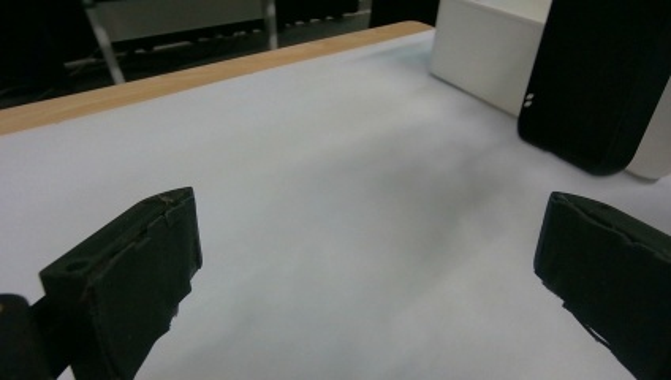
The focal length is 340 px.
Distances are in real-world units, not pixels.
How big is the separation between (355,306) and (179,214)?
0.464 ft

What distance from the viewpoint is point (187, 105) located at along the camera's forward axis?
35.2 cm

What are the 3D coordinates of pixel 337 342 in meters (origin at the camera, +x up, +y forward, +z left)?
(-0.081, 0.182, -0.001)

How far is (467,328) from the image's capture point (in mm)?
191

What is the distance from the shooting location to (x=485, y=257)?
9.01 inches

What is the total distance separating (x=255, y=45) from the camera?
2.067m

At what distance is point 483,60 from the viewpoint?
36.4 cm

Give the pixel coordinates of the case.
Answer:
(595, 81)

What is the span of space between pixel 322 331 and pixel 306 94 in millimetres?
269

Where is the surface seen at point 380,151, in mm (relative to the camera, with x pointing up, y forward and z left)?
(35, 310, -40)

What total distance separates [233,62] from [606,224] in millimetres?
493

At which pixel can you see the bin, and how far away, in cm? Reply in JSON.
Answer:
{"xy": [481, 48], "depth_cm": 35.9}

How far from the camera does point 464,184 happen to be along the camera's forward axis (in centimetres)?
28.3

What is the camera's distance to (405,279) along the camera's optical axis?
213mm

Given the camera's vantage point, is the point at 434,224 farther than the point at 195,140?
No

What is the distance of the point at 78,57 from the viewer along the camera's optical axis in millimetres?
1611

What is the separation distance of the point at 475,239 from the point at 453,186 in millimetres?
56

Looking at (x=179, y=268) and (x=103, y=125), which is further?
(x=103, y=125)

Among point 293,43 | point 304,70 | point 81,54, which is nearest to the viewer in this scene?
point 304,70
